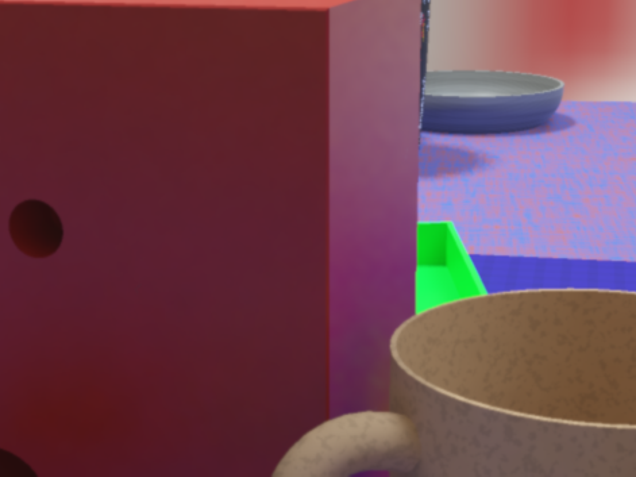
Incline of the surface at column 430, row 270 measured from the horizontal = 1°
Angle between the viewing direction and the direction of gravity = 76°
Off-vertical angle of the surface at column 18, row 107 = 0°
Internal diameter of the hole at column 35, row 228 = 0.012 m
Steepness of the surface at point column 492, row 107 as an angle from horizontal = 80°
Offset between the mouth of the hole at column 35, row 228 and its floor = 0.017 m
